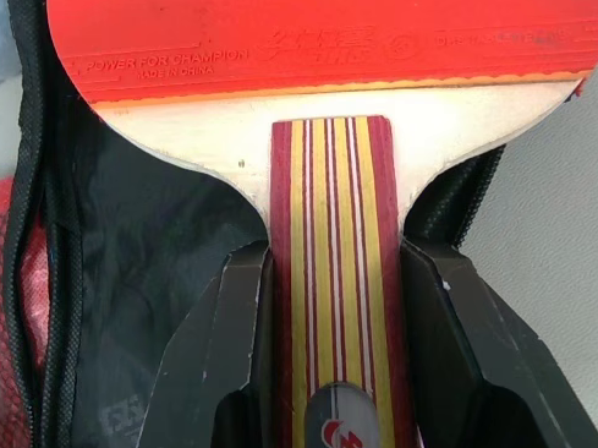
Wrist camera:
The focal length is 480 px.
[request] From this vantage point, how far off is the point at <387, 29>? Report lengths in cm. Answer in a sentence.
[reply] Looking through the camera, the point at <387, 29> is about 10 centimetres away.
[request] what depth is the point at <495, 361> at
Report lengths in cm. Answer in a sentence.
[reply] The distance between the lens and the point at <495, 361> is 6 centimetres.
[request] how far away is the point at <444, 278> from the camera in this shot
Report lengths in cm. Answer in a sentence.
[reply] Relative to the camera, the point at <444, 278> sits at a depth of 7 centimetres.
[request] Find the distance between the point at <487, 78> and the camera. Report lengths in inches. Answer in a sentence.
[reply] Along the camera's viewing axis, the point at <487, 78> is 4 inches out.
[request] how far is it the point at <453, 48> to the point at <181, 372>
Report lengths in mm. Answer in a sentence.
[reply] From the point at <453, 48> to the point at <181, 372> it is 82 millimetres.
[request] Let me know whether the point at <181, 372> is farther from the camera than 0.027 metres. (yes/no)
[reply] yes
